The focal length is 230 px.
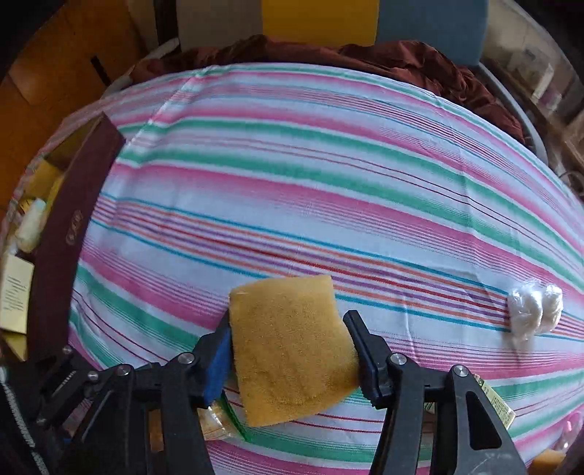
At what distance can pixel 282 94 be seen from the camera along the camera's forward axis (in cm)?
19.6

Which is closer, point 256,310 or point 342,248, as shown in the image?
point 256,310

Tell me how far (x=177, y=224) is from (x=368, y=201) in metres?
0.138

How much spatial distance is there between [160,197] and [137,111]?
0.216 m

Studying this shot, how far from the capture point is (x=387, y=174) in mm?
157

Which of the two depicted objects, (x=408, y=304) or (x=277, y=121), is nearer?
(x=408, y=304)

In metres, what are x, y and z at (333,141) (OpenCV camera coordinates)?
(0.036, -0.095, 0.168)

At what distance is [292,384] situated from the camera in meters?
0.084

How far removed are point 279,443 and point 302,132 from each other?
0.758 ft

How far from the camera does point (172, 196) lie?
6.20 inches

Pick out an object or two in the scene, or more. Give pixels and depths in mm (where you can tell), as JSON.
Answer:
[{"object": "small green carton", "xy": [500, 406]}, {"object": "maroon box", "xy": [73, 227]}, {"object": "yellow sponge", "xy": [292, 350], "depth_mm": 89}]

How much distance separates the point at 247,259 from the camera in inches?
5.45

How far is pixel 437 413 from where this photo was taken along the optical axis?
0.187ft

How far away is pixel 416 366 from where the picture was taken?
70 mm

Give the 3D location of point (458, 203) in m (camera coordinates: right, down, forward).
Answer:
(0.142, -0.044, 0.147)

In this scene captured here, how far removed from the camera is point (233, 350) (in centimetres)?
9.8

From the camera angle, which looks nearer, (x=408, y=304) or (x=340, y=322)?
(x=340, y=322)

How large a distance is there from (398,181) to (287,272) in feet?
0.365
